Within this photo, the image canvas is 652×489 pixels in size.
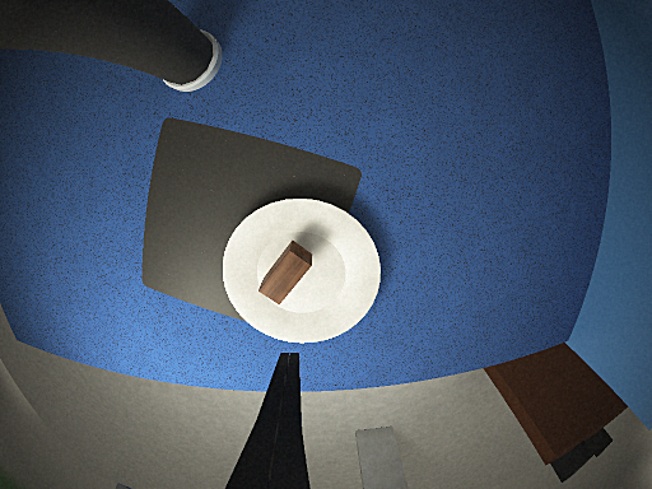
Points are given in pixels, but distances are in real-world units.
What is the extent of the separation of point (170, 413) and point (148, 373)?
1666 mm

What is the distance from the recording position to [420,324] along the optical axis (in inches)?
16.85

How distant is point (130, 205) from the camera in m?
0.346

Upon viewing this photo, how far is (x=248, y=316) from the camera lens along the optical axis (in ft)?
1.282

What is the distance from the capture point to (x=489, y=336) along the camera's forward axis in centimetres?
45.0

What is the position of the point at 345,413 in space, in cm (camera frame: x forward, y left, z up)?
(153.3, -12.8, -109.2)

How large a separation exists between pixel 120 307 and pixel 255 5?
54.9 centimetres

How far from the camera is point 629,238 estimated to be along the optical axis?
311 mm

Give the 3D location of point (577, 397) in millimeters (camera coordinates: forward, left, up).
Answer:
(817, -1302, -794)

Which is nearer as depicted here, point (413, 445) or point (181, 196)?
point (181, 196)

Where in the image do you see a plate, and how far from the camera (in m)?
[321, 289], 0.395 m

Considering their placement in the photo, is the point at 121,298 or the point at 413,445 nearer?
the point at 121,298

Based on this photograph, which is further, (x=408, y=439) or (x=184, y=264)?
(x=408, y=439)

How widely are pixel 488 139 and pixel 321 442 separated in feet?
6.895

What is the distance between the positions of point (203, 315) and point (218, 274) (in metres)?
0.085

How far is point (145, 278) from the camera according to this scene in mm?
384

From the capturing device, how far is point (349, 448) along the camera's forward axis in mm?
1697

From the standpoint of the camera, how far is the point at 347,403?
4.912 ft

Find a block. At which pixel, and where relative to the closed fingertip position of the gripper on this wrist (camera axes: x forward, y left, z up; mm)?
[285, 273], offset (217, 33, 17)
